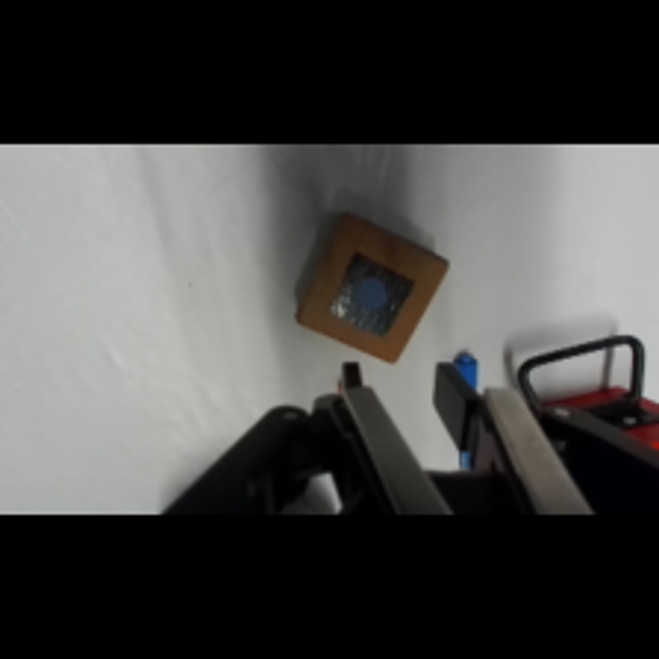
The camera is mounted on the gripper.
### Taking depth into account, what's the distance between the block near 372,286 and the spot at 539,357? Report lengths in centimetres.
That's roughly 16.1 centimeters.

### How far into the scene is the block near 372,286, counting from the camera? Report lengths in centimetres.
27.2 centimeters.

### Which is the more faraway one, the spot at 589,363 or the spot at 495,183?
The spot at 589,363 is further away.

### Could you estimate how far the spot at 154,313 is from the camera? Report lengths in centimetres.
Around 30.7 centimeters.

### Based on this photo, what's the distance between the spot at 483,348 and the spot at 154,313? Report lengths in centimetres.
Around 29.7 centimeters.

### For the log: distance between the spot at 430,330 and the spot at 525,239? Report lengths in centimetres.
Close to 10.9 centimeters.

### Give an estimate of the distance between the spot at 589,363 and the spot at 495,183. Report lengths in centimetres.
Straight line: 19.5 centimeters.

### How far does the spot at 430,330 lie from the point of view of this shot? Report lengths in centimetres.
Looks like 32.3 centimeters.

